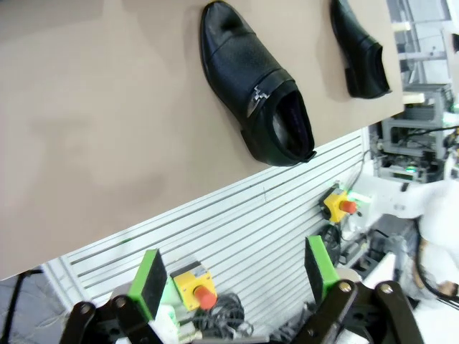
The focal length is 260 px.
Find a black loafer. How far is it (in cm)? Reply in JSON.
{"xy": [257, 89], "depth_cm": 33.2}
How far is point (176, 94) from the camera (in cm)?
34.3
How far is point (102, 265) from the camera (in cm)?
45.0
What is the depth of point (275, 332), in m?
0.777
